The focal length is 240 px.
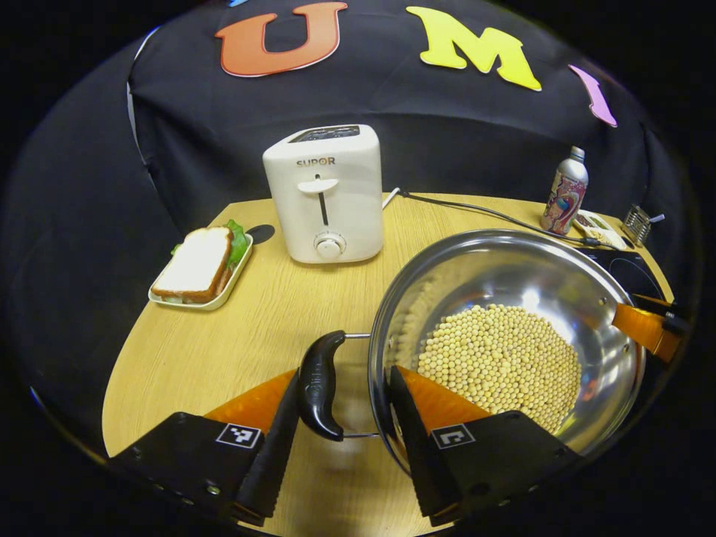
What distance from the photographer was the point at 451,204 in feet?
1.302

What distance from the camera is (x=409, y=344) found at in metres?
0.179

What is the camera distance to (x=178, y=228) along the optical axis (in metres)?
0.538

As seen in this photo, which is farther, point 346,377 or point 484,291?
point 484,291

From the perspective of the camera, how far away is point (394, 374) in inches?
5.06

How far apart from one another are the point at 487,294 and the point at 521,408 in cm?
13.6

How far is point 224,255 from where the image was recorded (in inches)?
10.27

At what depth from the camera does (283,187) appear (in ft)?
0.716

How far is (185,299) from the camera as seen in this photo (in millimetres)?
227

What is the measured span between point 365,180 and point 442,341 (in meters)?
0.186

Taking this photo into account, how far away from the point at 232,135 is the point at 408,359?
2.003ft

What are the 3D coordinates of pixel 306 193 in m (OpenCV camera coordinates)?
(-0.049, -0.083, 0.218)

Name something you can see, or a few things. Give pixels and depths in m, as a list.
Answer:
- steel pot (513, 268): 0.206 m
- sandwich tray (199, 265): 0.247 m
- white toaster (326, 194): 0.219 m

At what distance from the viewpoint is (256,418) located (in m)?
0.078

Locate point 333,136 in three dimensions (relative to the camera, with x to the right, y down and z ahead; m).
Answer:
(-0.030, -0.185, 0.250)

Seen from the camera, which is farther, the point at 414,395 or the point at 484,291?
the point at 484,291

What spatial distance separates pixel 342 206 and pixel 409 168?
1.254ft

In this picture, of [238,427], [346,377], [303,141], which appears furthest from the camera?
[303,141]
